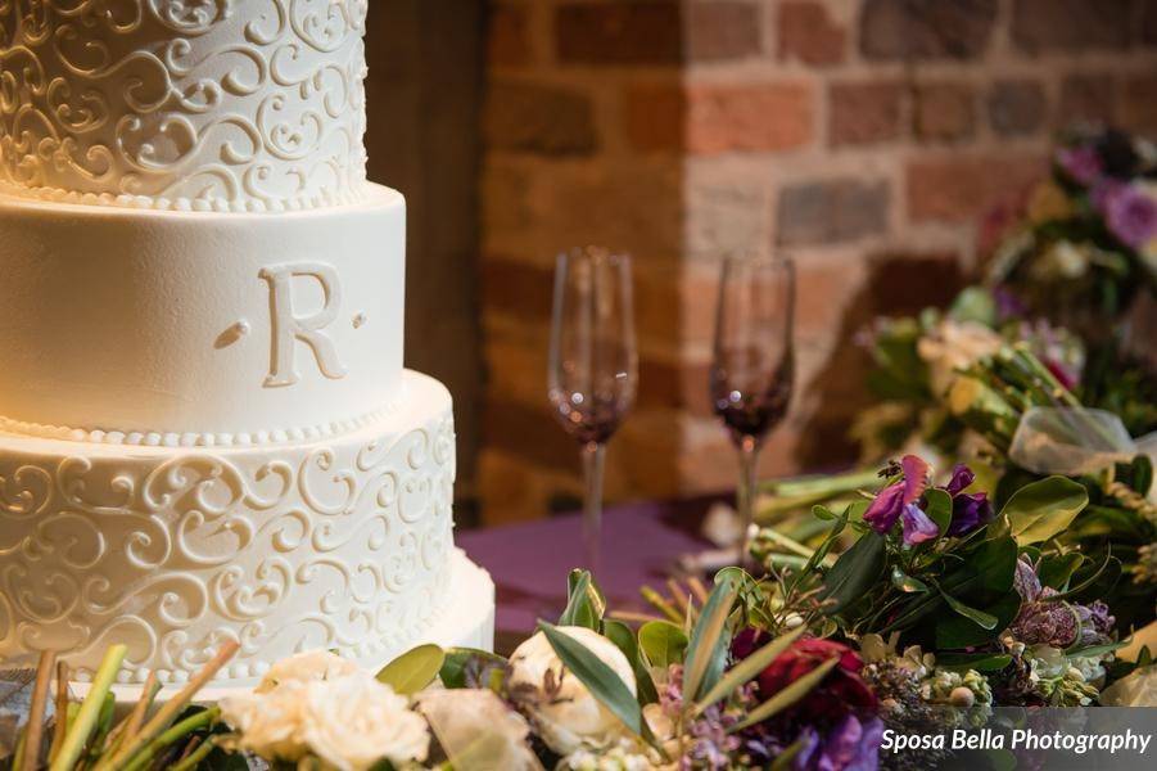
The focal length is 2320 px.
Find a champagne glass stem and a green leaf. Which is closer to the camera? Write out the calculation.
Champagne glass stem: at (593, 504), depth ≈ 161.2 cm
Green leaf: at (708, 639), depth ≈ 112.8 cm
Comparison: 112.8 < 161.2
Closer to the camera: green leaf
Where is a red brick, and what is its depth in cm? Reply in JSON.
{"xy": [966, 184], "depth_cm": 228.4}
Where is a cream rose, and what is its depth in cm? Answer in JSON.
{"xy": [566, 693], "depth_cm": 113.4}
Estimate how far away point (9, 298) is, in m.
1.28
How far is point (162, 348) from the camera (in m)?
1.26
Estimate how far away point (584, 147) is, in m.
2.13
